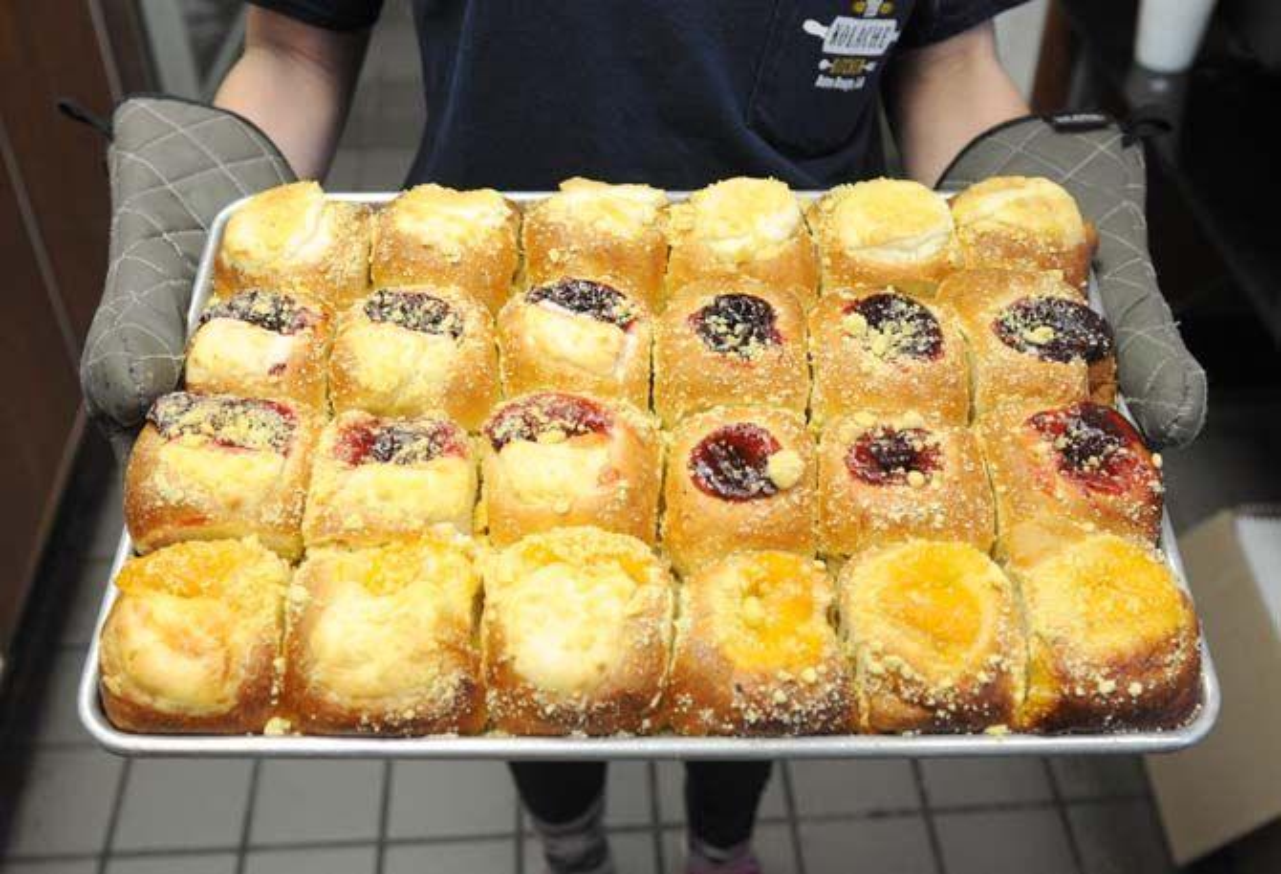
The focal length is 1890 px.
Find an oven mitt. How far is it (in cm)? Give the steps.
Pixel: (161, 245)
Opposite edges: (115, 452), (199, 104)
Apparent size = sqrt((199 - 115)**2 + (452 - 104)**2) = 358 px
True size ~ 24.3 cm
Depth = focal length * true size / apparent size = 1890 * 24.3 / 358 = 128.3 cm
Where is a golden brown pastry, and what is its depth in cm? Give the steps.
Pixel: (576, 633)
Opposite edges: (561, 733), (591, 528)
Apparent size = sqrt((591 - 561)**2 + (733 - 528)**2) = 207 px
True size ~ 11.6 cm
Depth = focal length * true size / apparent size = 1890 * 11.6 / 207 = 105.9 cm
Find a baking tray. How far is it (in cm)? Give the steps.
Pixel: (635, 742)
Opposite edges: (92, 643), (1201, 735)
Apparent size = sqrt((1201 - 92)**2 + (735 - 643)**2) = 1113 px
True size ~ 62.2 cm
Depth = focal length * true size / apparent size = 1890 * 62.2 / 1113 = 105.6 cm
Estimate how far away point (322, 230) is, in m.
1.234
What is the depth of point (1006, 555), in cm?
112.5
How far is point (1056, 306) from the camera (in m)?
1.195
